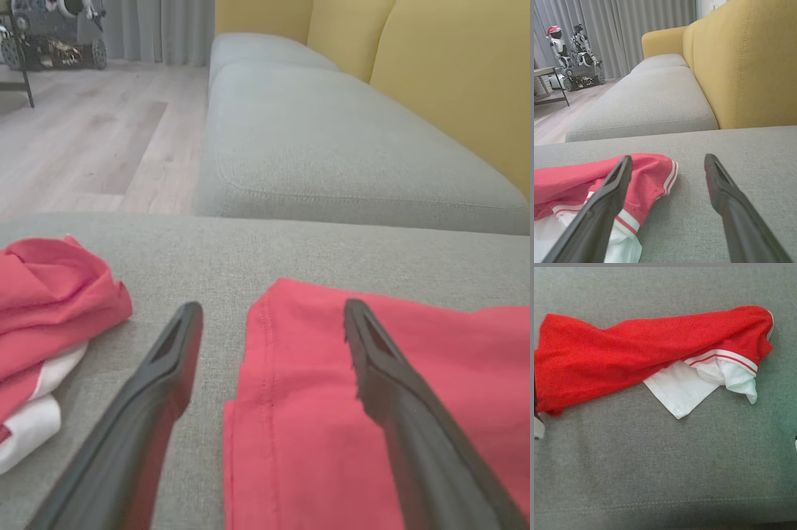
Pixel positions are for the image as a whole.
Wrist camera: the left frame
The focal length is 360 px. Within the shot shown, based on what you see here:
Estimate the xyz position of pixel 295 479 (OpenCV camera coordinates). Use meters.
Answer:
(0.012, 0.083, 0.135)

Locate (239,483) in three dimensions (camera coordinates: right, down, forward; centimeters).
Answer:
(-1.0, 8.5, 13.6)

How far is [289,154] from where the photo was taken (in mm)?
582

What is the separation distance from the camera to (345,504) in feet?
0.421

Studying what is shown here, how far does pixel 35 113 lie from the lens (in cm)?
176.0

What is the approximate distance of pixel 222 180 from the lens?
55.0 cm

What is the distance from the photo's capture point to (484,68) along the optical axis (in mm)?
797

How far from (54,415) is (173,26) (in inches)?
145.61

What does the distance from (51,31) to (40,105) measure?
46.37 inches

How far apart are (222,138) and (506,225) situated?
0.509m

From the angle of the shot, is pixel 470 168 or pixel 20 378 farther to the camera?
pixel 470 168

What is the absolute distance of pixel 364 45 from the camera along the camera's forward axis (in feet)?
4.845

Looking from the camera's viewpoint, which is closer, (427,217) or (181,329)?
(181,329)

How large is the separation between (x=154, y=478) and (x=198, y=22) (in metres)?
3.763

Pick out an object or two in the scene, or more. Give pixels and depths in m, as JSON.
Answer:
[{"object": "red cloth", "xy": [498, 383], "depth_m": 0.163}]

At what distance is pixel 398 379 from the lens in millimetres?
75

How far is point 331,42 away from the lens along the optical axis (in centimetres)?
189.5

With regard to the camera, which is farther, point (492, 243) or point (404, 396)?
point (492, 243)
